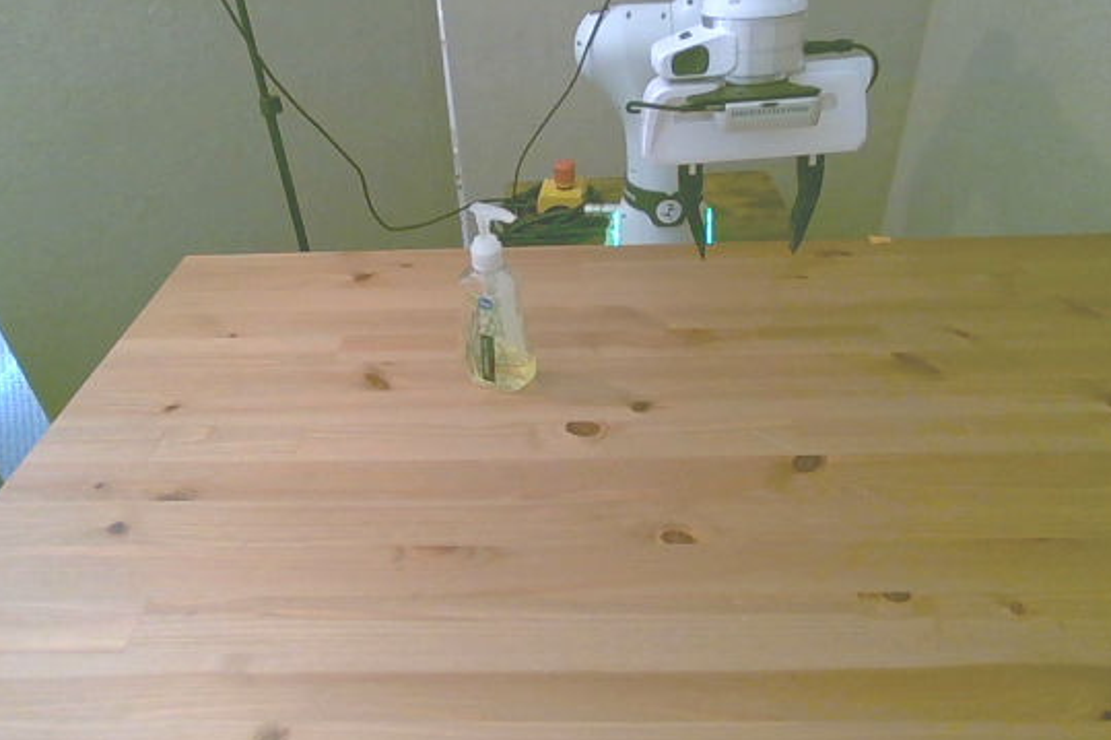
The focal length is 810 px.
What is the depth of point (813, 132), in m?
0.71
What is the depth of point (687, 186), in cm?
74.0
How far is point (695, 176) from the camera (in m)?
0.73
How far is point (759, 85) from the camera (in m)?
0.69
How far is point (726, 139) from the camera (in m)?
0.71
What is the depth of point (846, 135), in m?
0.71
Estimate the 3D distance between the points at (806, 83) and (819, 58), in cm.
2.6
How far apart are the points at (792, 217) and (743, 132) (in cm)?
10.3
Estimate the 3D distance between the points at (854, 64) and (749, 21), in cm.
11.3
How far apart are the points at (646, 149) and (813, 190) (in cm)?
16.0
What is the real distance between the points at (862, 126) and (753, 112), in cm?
9.5
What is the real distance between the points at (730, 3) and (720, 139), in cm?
11.5
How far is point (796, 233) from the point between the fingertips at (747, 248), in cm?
4.7
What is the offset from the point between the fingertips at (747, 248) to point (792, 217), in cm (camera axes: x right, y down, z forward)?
3.7, -2.7, -2.0
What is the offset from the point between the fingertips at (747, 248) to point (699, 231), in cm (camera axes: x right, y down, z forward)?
-4.9, -1.4, -1.8
